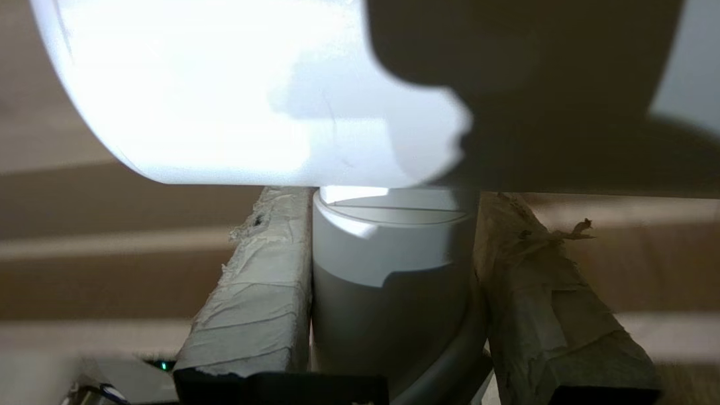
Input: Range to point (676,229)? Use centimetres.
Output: It's 27.0 centimetres away.
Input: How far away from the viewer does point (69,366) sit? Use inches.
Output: About 12.2 inches from the camera.
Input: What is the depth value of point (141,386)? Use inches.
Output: The depth is 11.2 inches.
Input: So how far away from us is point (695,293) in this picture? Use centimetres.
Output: 24.6 centimetres.
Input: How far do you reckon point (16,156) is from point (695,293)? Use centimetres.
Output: 56.3 centimetres
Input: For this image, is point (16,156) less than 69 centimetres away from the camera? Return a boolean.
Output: true
